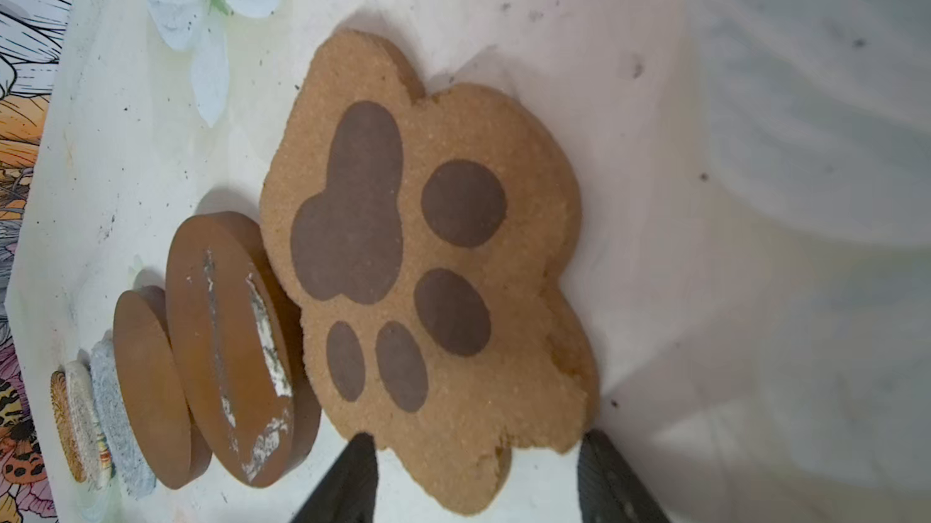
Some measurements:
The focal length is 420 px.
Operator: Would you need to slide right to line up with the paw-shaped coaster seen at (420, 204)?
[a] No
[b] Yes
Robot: a
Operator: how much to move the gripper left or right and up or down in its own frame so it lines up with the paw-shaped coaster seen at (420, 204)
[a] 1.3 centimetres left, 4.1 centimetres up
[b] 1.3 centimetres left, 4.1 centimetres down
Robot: a
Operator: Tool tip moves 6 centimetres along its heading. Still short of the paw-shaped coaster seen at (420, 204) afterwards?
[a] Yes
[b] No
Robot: b
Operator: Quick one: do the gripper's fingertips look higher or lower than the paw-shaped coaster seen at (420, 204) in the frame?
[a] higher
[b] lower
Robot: b
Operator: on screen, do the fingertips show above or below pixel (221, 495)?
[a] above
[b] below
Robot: a
